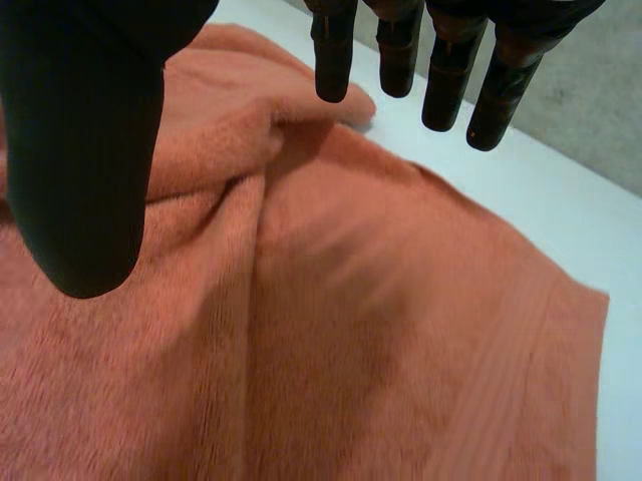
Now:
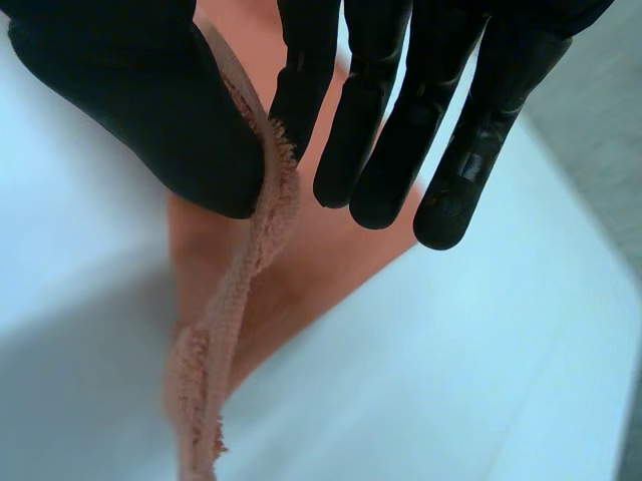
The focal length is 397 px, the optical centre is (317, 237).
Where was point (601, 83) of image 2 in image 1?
out of view
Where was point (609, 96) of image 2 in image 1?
out of view
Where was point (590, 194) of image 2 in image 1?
out of view
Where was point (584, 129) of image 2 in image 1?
out of view
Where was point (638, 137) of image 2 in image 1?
out of view
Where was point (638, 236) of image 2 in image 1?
out of view
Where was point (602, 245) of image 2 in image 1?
out of view
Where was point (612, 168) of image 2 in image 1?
out of view
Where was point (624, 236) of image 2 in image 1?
out of view
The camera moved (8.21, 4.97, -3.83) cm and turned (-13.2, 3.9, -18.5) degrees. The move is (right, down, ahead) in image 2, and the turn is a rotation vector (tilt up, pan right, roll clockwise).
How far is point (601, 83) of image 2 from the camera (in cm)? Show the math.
Same point in image 1: out of view, so can't triangulate
Depth by eye ≈ 57.6 cm
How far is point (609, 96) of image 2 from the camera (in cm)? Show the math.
Same point in image 1: out of view, so can't triangulate
Depth by eye ≈ 57.5 cm
